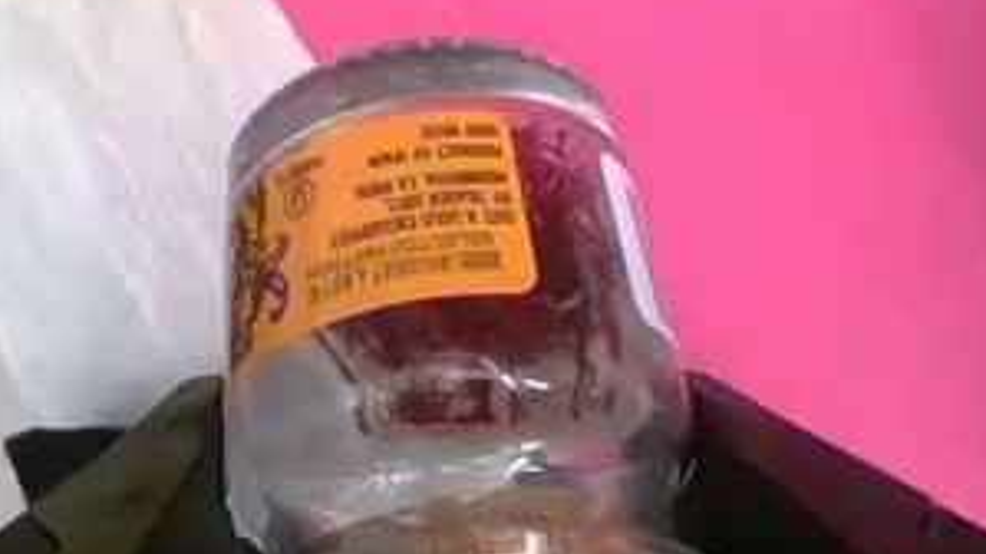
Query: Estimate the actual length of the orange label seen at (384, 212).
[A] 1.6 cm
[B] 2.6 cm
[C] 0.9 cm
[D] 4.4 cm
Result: B
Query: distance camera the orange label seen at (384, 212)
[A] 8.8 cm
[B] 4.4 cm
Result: A
